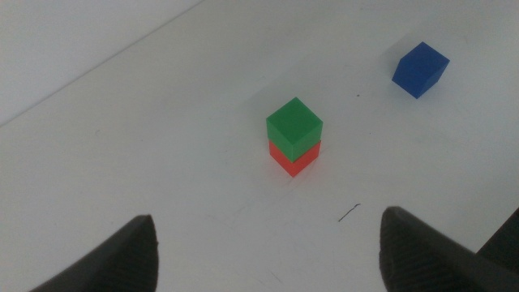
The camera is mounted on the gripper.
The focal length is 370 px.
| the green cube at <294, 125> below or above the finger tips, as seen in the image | above |
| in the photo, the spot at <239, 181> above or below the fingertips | above |
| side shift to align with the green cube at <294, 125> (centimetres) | right: 3.8 |
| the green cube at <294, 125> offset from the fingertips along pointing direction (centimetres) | 30.5 |
